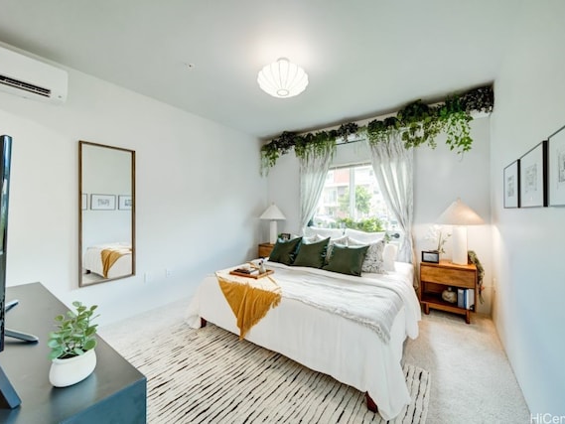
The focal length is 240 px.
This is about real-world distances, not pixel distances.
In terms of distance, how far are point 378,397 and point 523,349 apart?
1075 millimetres

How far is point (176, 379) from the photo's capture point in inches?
74.2

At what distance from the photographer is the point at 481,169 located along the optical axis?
2.82m

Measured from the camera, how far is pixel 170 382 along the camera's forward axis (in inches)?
73.1

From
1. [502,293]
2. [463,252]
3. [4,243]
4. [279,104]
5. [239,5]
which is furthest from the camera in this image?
[279,104]

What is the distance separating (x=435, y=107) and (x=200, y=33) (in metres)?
2.77

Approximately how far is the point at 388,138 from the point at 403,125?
0.26 m

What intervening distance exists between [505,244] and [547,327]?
111cm

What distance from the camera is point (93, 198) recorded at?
8.89 feet

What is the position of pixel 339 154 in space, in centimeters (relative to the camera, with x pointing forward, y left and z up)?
(397, -96, 96)

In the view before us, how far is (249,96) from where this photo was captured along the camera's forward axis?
3011mm

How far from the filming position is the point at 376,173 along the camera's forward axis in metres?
3.49

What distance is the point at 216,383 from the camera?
72.4 inches

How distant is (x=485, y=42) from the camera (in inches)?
75.9

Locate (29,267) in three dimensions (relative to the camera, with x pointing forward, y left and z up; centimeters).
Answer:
(234, 232, -51)

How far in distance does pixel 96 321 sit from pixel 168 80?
2.72 meters

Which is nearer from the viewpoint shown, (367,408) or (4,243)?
(4,243)

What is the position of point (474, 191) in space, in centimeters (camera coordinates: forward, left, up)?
(286, -238, 26)

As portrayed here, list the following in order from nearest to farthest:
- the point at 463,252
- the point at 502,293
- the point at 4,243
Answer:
the point at 4,243 < the point at 502,293 < the point at 463,252

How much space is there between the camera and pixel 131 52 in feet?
7.40

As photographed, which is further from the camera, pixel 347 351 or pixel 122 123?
pixel 122 123

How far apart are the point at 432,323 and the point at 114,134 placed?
422 centimetres

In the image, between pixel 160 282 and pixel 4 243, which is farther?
pixel 160 282
